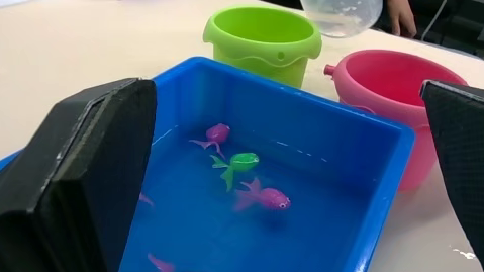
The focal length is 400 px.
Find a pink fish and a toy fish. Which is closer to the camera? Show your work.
Pink fish: at (270, 198), depth ≈ 29.3 cm
Toy fish: at (215, 133), depth ≈ 34.0 cm
Depths: 29.3 < 34.0
Answer: pink fish
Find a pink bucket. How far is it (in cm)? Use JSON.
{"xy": [380, 82], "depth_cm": 37.3}
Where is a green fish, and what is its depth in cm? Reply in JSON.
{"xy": [243, 163], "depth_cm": 31.6}
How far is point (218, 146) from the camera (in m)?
0.343
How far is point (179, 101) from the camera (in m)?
0.324
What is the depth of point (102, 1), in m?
0.688
